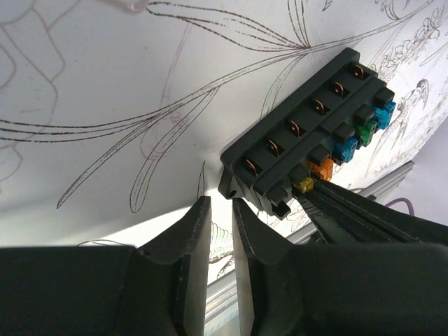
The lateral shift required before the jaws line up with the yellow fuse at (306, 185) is 5 centimetres right.
